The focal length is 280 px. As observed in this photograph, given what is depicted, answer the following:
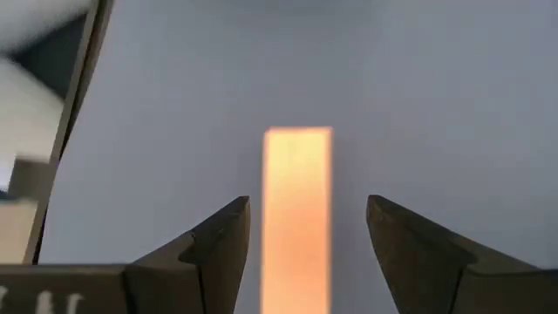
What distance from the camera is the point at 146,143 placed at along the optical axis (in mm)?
160

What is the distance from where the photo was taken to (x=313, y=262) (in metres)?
0.123

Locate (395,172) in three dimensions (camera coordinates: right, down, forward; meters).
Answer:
(0.056, 0.007, 0.137)

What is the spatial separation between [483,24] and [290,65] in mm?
99

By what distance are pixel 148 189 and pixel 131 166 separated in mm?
18

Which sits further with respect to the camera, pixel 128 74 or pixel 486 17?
pixel 128 74

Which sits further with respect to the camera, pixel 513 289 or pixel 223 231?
pixel 223 231

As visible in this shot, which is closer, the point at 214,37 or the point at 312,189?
the point at 312,189

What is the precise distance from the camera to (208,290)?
0.062 m

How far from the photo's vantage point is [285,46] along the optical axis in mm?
156

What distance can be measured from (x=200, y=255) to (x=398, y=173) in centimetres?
10.8

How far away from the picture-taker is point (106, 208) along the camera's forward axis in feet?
0.519

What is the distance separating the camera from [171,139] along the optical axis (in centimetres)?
15.8

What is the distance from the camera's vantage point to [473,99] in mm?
136

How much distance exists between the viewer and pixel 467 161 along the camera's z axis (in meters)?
0.133

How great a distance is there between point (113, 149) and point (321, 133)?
0.394ft

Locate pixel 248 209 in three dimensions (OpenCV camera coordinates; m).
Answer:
(-0.011, 0.017, 0.097)

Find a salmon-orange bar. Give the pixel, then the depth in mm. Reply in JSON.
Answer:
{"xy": [296, 209], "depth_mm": 127}
